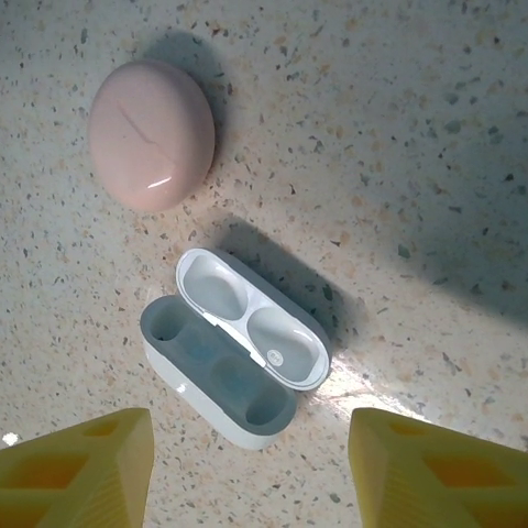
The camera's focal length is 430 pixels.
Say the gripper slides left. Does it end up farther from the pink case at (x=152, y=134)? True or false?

false

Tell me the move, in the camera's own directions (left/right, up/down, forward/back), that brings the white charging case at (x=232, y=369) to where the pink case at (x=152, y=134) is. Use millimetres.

left: 25 mm, up: 74 mm and back: 6 mm

